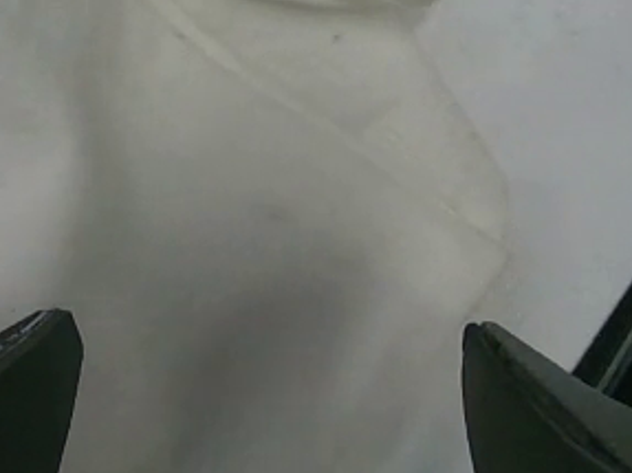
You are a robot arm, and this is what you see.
> ok so the point at (38, 212) and the point at (236, 304), which one is further away from the camera in this shot
The point at (236, 304).
> If I'm looking through this camera, how far away is the point at (258, 328)?
191 mm.
> How far into the scene is the point at (300, 383), counting from the camera?
194 mm.
> How big is the depth gap between the point at (421, 401) and the point at (128, 20)?
32 mm.
> What's the depth to the point at (527, 322)?
218 mm.
